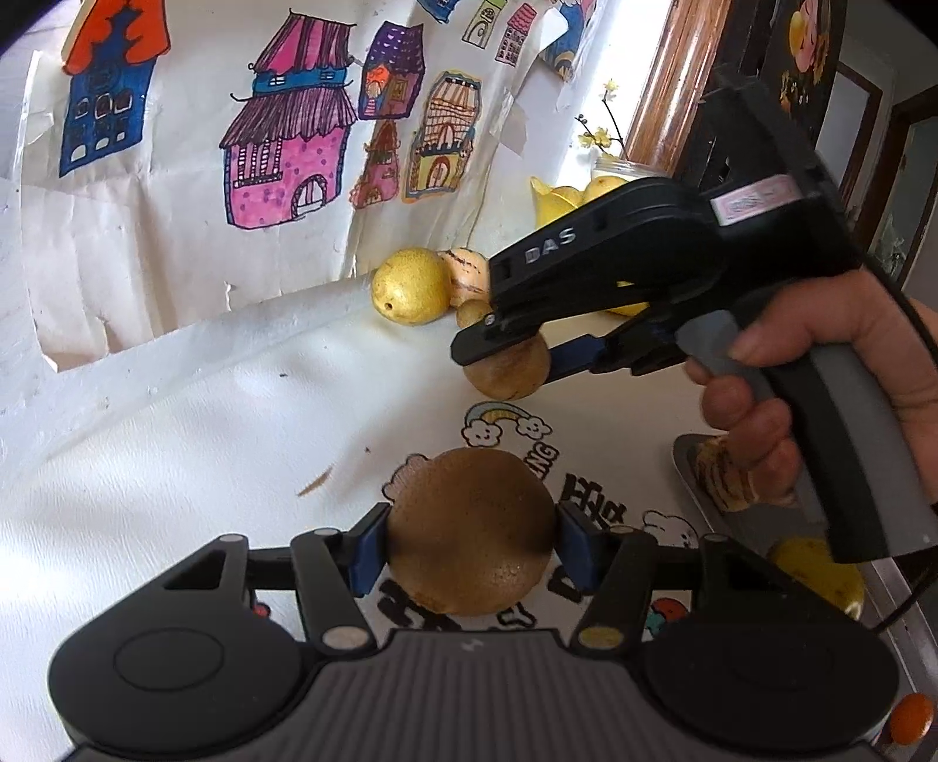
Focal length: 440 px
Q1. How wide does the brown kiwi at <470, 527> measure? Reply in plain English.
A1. Best guess: 5.1 centimetres.

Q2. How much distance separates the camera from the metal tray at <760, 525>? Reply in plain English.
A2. The camera is 22.9 centimetres from the metal tray at <760, 525>.

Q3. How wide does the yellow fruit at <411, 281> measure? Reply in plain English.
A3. Close to 5.3 centimetres.

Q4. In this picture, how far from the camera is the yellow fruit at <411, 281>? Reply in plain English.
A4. Roughly 27.1 centimetres.

